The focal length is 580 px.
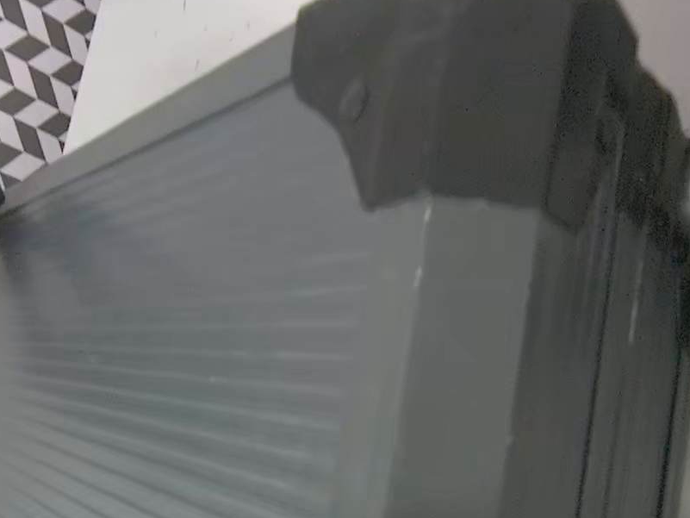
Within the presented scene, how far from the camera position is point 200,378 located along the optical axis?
112mm

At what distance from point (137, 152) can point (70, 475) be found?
8.3 cm

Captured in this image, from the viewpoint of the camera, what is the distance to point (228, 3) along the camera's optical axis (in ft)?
1.28

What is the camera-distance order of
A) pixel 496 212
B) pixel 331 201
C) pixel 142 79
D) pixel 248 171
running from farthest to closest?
pixel 142 79 > pixel 248 171 > pixel 331 201 > pixel 496 212

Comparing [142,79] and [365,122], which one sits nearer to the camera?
[365,122]

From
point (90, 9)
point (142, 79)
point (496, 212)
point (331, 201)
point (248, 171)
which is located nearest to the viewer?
point (496, 212)

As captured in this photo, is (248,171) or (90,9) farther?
(90,9)

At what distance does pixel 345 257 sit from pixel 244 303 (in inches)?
1.03

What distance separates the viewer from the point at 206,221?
0.12m

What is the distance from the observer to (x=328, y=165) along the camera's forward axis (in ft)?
0.33

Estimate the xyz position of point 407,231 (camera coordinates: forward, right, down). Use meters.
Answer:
(0.076, 0.008, -0.003)

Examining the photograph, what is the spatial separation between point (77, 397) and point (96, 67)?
45.5 centimetres

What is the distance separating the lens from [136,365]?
13.3 cm

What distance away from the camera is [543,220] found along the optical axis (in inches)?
2.93

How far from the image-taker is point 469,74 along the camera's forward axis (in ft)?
0.26

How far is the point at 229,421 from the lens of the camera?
0.334ft

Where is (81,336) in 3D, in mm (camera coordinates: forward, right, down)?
(161, -75, 21)

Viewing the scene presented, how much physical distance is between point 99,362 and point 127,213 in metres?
0.04

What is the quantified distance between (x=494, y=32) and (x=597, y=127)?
18 mm

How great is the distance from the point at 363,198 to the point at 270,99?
0.04m

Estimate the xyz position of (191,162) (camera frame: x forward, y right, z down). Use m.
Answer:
(0.136, -0.035, -0.019)

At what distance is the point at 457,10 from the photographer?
0.08 meters

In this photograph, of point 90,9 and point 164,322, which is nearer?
point 164,322
